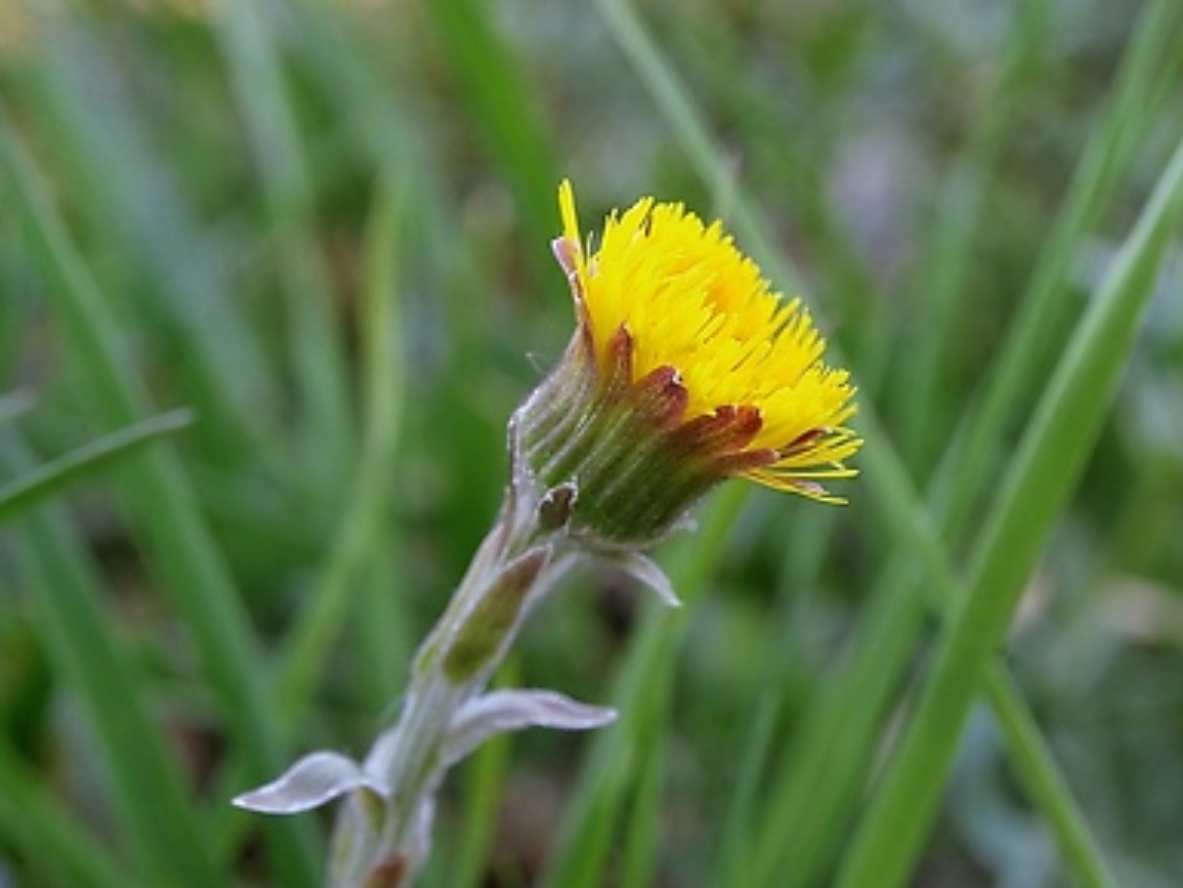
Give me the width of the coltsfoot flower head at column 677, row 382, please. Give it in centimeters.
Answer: 1.8
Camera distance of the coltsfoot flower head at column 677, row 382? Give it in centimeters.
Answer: 16.3
